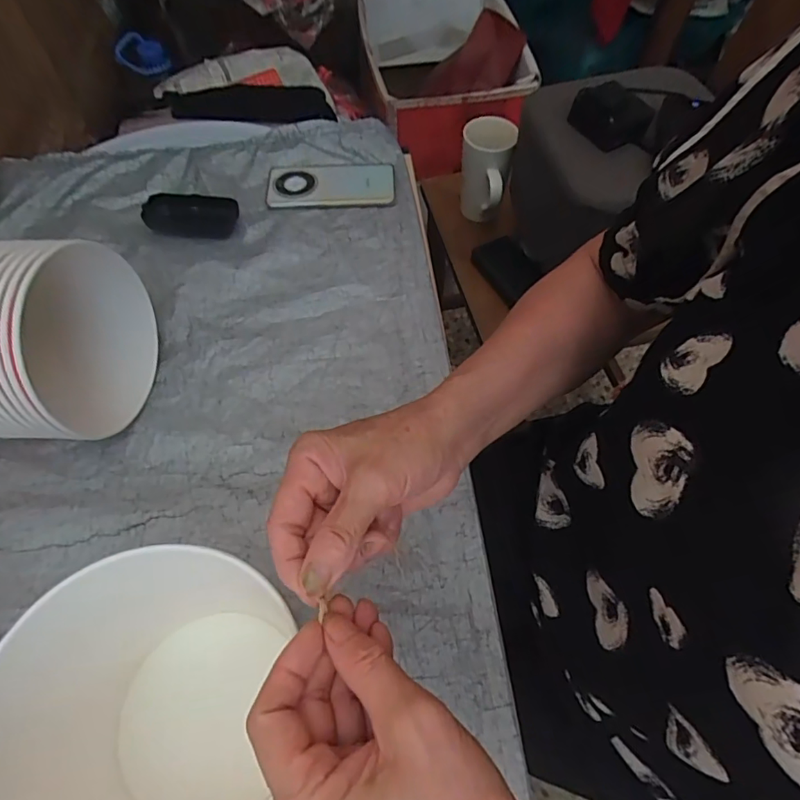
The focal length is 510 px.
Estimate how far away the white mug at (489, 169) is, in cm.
82.2
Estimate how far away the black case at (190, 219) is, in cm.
61.6
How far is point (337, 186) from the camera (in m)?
0.655
